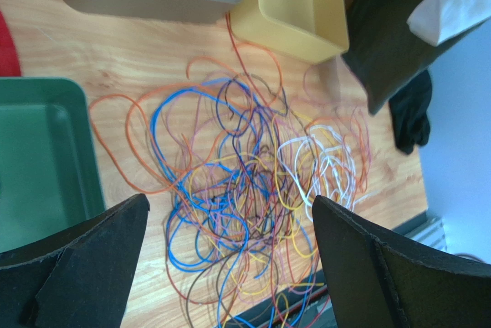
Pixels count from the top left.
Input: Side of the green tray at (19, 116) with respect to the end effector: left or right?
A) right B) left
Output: B
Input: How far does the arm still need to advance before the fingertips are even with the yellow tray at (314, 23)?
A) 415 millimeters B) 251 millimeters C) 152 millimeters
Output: A
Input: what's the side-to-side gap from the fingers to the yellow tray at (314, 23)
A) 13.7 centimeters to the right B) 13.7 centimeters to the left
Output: A
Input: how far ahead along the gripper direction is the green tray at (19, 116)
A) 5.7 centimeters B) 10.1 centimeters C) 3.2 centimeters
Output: B
